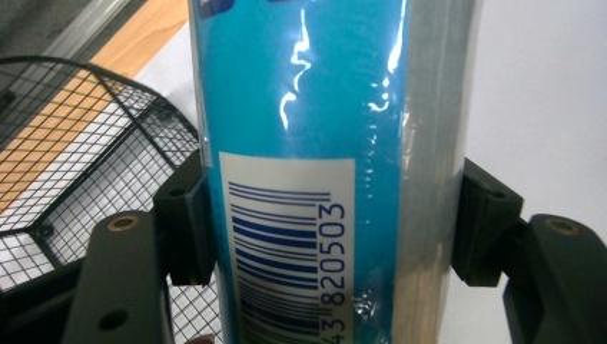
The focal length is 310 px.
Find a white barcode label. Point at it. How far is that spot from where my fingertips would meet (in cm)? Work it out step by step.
Where the fingertips would meet: pixel (331, 177), depth ≈ 11.2 cm
White barcode label: pixel (287, 251), depth ≈ 6.7 cm
Ahead = object depth - fingertip depth = 6.7 - 11.2 = -4.5 cm
Right of the fingertips ≈ -1.3 cm
Down from the fingertips ≈ 1.5 cm
Straight-line distance = sqrt(ahead^2 + right^2 + down^2) = sqrt((-4.5)^2 + (-1.3)^2 + 1.5^2) = 4.9 cm
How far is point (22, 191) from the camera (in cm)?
30.5
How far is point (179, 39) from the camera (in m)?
0.30
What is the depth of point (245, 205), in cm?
6.8
